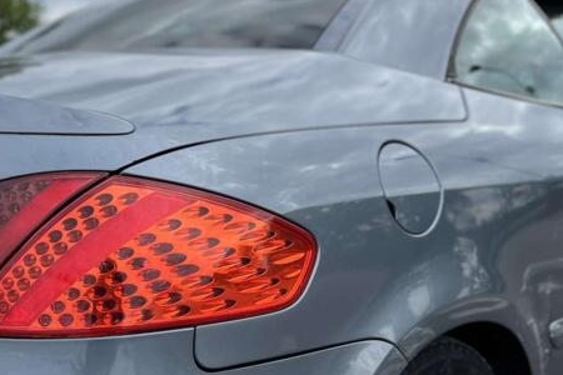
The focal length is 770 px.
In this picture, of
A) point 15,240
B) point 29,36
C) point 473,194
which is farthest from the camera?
point 29,36

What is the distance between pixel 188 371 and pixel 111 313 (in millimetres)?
135

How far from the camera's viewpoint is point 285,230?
1.20 m

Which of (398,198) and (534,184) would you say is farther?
(534,184)

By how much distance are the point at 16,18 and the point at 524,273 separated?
5527 cm

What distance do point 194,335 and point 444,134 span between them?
778 mm

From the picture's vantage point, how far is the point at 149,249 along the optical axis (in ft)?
3.64

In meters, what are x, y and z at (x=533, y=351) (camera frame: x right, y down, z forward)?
(0.55, 0.36, 1.71)

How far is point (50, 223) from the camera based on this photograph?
109 centimetres

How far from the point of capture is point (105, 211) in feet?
3.64

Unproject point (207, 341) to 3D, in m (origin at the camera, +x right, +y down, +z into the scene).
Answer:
(-0.11, 0.22, 1.10)

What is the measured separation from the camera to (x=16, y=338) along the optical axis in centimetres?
105

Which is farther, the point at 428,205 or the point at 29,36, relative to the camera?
the point at 29,36

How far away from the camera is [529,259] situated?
1681mm

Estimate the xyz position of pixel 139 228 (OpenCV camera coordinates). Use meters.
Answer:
(-0.21, 0.06, 1.11)

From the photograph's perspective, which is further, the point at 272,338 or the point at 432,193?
the point at 432,193

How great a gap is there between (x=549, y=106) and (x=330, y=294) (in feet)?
3.82

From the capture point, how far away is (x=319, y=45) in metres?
1.78

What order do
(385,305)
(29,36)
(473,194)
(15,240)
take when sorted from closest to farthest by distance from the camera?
(15,240)
(385,305)
(473,194)
(29,36)

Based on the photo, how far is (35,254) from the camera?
1.08 m

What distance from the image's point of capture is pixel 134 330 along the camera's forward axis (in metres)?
1.07

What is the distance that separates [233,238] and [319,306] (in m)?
0.18

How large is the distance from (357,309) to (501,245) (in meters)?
0.48
